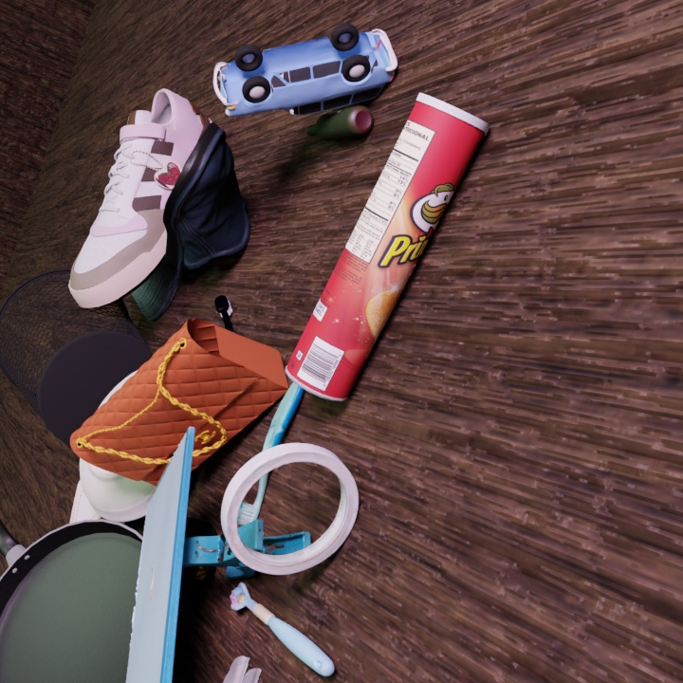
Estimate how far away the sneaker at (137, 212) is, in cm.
102.8
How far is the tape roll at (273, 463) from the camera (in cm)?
57.4
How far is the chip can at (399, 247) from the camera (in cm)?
61.0
